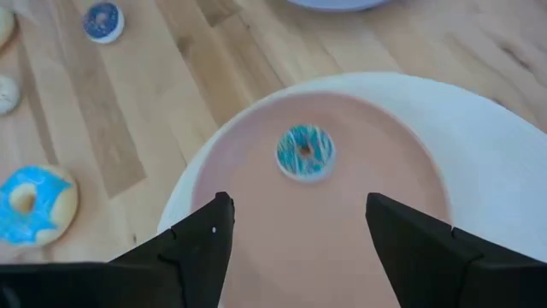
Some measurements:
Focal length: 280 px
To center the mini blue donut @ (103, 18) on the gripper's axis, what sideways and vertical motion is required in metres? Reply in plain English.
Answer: Move 0.208 metres left and 0.095 metres up.
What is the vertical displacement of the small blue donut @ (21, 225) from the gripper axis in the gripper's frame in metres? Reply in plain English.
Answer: Moving 0.095 metres down aligns it.
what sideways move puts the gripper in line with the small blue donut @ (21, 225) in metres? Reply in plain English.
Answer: Probably 0.246 metres left.
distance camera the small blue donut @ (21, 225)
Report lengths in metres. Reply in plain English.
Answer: The small blue donut @ (21, 225) sits about 0.258 metres away.
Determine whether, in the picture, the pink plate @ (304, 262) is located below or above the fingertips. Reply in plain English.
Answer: In the picture, the pink plate @ (304, 262) is below the fingertips.
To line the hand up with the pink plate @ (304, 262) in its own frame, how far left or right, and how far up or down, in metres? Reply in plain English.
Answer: Aligning the claw with the pink plate @ (304, 262) in gripper coordinates takes 0.016 metres right and 0.101 metres down.
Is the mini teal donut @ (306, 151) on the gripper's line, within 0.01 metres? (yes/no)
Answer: No
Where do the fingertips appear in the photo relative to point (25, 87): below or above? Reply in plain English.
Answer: The fingertips appear below point (25, 87) in the photo.
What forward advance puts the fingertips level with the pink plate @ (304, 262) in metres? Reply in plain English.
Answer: Around 0.082 metres to go.
